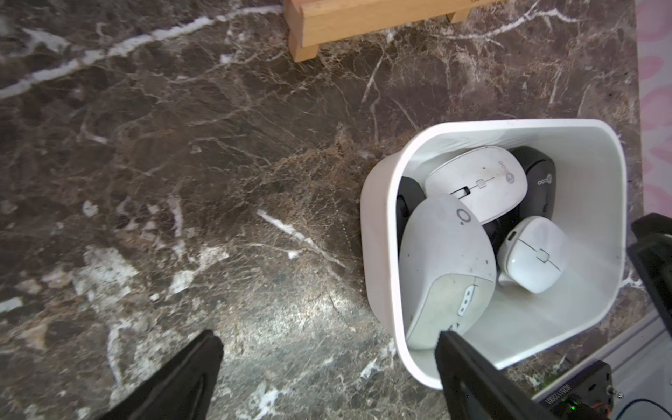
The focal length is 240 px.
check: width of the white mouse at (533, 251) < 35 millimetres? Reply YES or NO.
NO.
